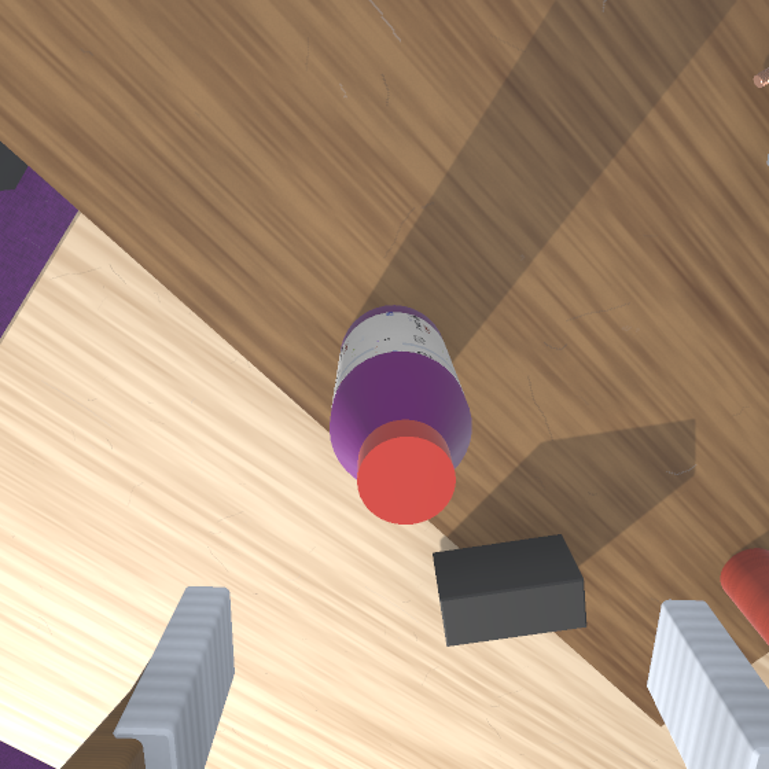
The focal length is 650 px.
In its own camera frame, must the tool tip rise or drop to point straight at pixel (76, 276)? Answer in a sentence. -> To point right at pixel (76, 276), the image-frame shift for the gripper is up.
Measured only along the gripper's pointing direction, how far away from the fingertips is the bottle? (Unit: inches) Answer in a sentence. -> Only counting the approach direction, the bottle is forward of the fingertip plane by 4.1 inches.
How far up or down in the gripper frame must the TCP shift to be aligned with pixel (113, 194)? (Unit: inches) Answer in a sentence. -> According to the wrist camera, pixel (113, 194) sits relative to the claw's center line at 2.6 inches up.
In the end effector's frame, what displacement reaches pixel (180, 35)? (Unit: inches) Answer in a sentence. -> In the tool frame, pixel (180, 35) is offset from the fingertips by 3.9 inches to the left, 5.1 inches up and 8.3 inches forward.
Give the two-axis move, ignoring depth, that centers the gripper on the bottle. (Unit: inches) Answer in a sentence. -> Relative to where the gripper currently aims, the bottle lies 0.3 inches to the left and 0.0 inches up.
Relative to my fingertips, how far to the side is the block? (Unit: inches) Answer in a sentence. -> Seen from the wrist camera, the block is offset from the fingertips by 1.9 inches to the right.
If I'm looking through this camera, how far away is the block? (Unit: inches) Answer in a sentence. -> The scene depth at the block is 12.5 inches.
